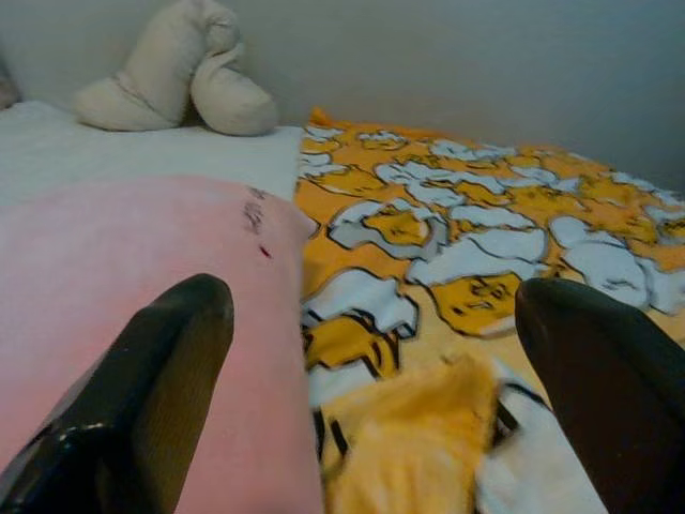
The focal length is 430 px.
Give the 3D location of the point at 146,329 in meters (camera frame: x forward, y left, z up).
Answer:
(0.072, 0.032, -0.012)

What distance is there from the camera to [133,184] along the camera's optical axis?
0.303 metres

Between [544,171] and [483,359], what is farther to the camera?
[544,171]

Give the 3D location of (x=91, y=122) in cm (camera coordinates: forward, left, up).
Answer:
(102.5, 58.6, 31.4)

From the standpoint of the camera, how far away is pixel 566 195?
2.744 feet

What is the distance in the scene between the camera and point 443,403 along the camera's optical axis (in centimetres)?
27.6

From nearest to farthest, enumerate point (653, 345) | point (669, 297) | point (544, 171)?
point (653, 345) < point (669, 297) < point (544, 171)

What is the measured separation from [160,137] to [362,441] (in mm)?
943

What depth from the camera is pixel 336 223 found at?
617mm

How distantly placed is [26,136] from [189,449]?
1113 mm

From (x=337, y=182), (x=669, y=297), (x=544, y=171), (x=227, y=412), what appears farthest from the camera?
(x=544, y=171)

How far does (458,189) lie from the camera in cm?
81.4

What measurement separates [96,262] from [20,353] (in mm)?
61

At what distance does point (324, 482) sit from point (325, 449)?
2.1cm

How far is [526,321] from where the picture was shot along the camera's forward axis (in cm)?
10.1

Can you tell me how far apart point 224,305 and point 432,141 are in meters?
1.118

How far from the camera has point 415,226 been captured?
0.624 metres

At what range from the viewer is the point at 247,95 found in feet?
3.431

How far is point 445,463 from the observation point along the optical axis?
0.766ft

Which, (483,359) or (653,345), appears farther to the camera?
(483,359)

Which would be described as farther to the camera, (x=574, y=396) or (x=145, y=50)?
(x=145, y=50)

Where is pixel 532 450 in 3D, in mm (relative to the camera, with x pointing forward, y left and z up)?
(232, -102, -103)

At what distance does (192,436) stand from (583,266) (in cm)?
56.8
